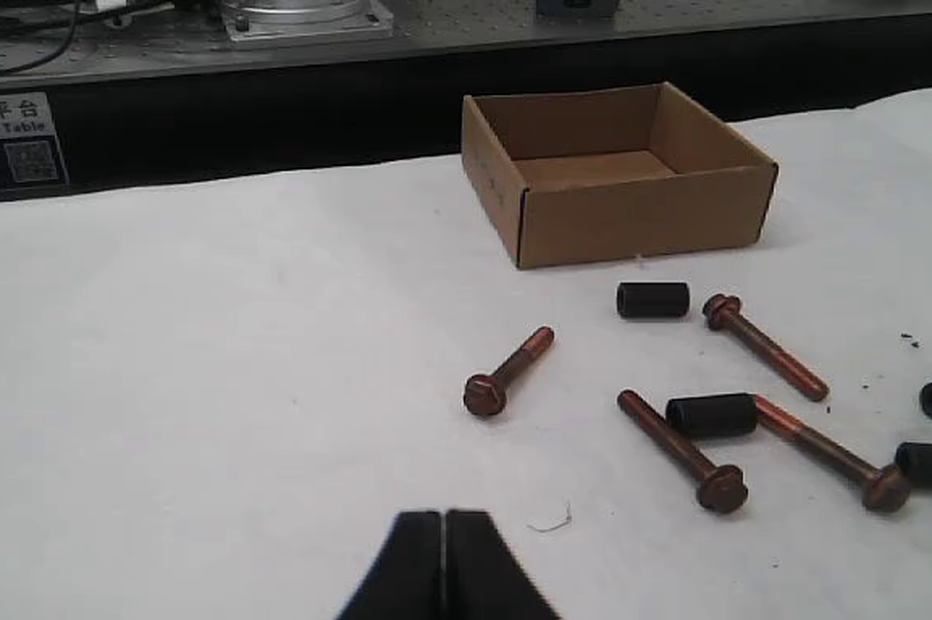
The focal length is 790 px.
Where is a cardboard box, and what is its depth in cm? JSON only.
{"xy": [574, 197], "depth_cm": 43.2}
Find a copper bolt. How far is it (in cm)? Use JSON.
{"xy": [887, 488], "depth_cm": 29.8}
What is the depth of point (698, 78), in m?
0.684
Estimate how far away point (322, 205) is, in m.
0.520
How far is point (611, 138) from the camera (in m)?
0.578
